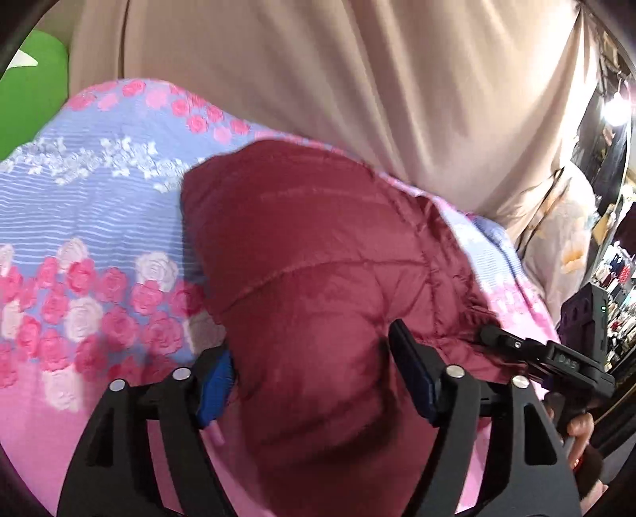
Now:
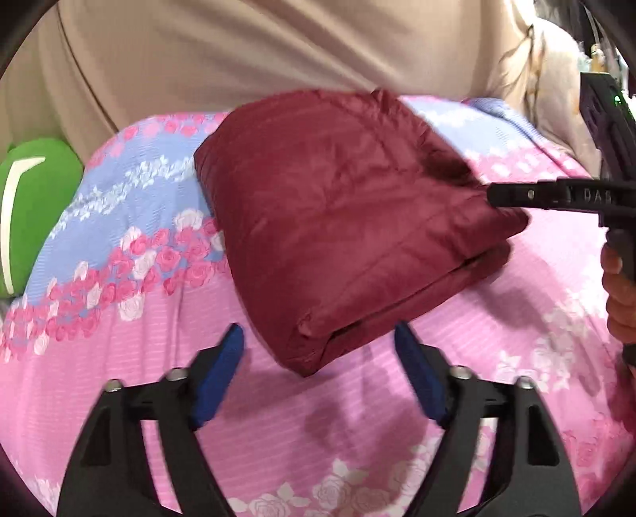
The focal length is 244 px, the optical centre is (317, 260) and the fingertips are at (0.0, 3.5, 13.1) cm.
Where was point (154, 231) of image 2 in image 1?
[105, 260]
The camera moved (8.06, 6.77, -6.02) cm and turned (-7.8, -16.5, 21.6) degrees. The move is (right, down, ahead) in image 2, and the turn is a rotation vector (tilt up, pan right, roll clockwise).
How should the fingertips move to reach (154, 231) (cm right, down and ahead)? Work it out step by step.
Same point in image 1: (105, 260)
Lens distortion: noticeable, but triangulation still works here
With the camera's turn undone = (105, 260) rotated by (7.8, 16.5, -21.6) degrees = (212, 283)
Shift in x = 212 − 154 = 58 px
Pixels from centre = 212 − 317 = -105 px
Depth = (focal length × move right − pixels from centre × move ahead) ÷ shift = (244 × 8.06 − (-105) × (-6.02)) ÷ 58 = (1966.64 − 632.1) ÷ 58 = 1334.54 ÷ 58 = 23.0 cm
Right of the camera ≈ -18.5 cm
Down from the camera ≈ -3.3 cm
From the fingertips = (right, down, depth) − fingertips = (-18.5, -3.3, 23.0) − (0.0, 3.5, 13.1) = (-18.5, -6.8, 9.9) cm
Between the fingers? no
